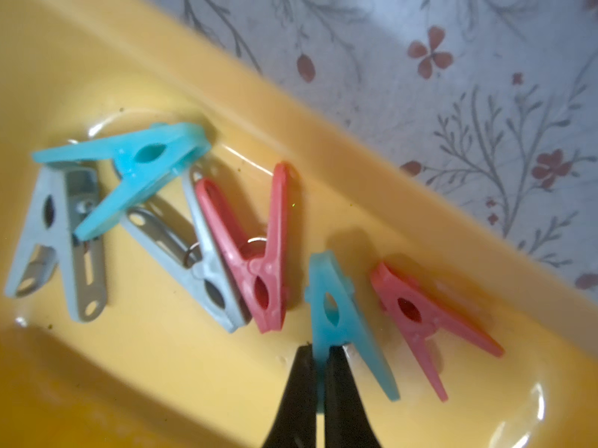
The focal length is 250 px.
Q1. Please determine how far apart pixel column 545, row 395 and the teal-blue clothespin at pixel column 337, row 310 are. Report lengths in cm.
A1. A string stretched from pixel column 545, row 395 to the teal-blue clothespin at pixel column 337, row 310 would measure 10.1 cm.

Q2. Please determine how far apart pixel column 273, row 165 and pixel column 456, row 398 are. Report lengths in cm.
A2. In the real scene, pixel column 273, row 165 and pixel column 456, row 398 are separated by 12.1 cm, point to point.

Q3. closest to cam between pixel column 241, row 219 and pixel column 206, row 434?
A3. Of pixel column 241, row 219 and pixel column 206, row 434, the one in front from the camera's view is pixel column 241, row 219.

Q4. What is the distance between the camera and the teal-blue clothespin at pixel column 337, row 310? Report lengths in cm.
A4. Looking through the camera, the teal-blue clothespin at pixel column 337, row 310 is about 8.6 cm away.

Q5. What's the depth of pixel column 273, row 165 in this frame? Report lengths in cm.
A5. In camera coordinates, pixel column 273, row 165 has a depth of 9.1 cm.

Q6. depth from camera for pixel column 545, row 395
Report lengths in cm.
A6. Pixel column 545, row 395 has a depth from the camera of 9.9 cm.

